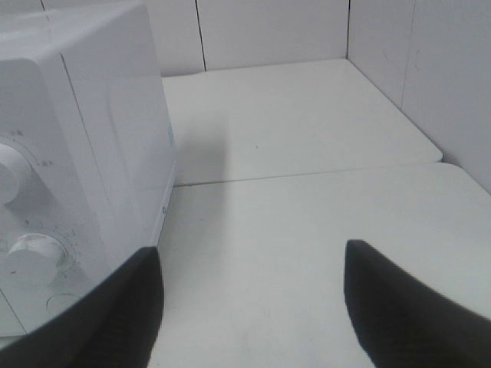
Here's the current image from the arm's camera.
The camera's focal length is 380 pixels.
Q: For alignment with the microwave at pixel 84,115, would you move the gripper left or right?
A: Going by the photo, left.
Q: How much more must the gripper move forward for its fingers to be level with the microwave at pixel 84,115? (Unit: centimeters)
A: Roughly 16.9 centimeters ahead of the tips.
